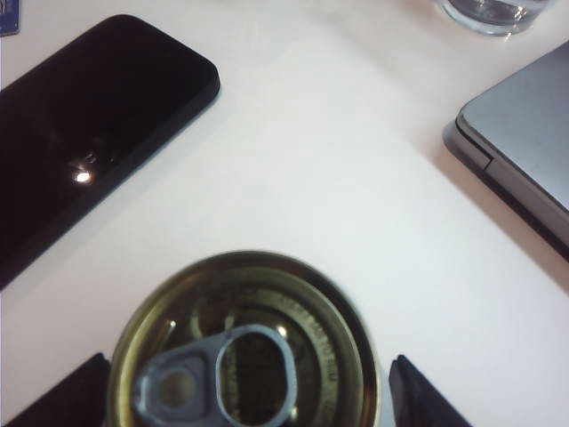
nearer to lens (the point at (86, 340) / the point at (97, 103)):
point at (86, 340)
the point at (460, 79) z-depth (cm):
22
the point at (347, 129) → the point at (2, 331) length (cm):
17
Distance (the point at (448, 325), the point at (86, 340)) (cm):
14
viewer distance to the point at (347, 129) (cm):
20
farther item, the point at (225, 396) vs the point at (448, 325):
point at (448, 325)
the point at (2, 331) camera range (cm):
16
